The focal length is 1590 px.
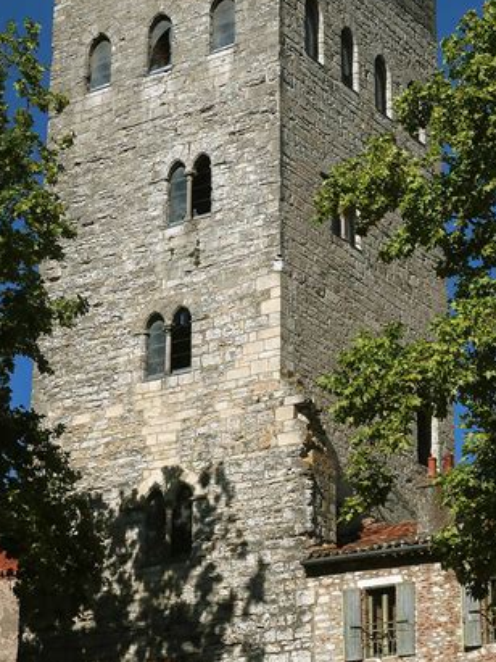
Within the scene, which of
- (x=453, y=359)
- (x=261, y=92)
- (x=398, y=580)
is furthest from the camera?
(x=261, y=92)

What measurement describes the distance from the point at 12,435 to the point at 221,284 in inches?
286

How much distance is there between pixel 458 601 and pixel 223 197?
9412mm

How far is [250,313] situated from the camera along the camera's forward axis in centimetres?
2910

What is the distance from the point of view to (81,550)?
24405 mm

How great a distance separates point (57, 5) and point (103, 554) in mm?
13951

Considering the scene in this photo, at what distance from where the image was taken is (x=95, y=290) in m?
31.6

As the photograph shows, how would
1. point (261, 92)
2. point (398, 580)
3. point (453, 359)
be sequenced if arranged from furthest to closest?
point (261, 92) > point (398, 580) > point (453, 359)

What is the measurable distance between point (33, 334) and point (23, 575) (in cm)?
375

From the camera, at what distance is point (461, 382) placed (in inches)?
684

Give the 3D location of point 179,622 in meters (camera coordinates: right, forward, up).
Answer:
(-1.20, 27.96, -5.10)

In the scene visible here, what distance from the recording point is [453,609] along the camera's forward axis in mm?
25060

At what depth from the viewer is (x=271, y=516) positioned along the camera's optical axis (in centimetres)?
2754

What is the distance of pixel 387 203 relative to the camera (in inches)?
769

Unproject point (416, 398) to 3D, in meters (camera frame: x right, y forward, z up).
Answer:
(1.91, 18.08, -0.77)

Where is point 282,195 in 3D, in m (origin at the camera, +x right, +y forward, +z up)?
(0.64, 29.64, 2.51)

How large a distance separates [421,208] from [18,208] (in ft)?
21.8

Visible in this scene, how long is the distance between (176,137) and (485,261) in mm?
14090

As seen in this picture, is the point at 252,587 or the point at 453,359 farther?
the point at 252,587

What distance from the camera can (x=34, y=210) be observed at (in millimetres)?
23344

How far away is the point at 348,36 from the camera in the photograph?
1325 inches

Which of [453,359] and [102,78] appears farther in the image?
[102,78]

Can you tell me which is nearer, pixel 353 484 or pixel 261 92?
pixel 353 484
